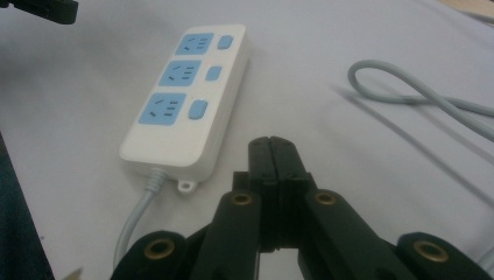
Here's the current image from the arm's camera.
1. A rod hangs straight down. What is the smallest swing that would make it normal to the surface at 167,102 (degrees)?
9°
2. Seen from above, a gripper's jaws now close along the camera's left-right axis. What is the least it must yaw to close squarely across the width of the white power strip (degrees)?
14°
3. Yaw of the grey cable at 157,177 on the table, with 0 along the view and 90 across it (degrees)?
22°
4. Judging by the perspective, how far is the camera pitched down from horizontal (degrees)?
59°
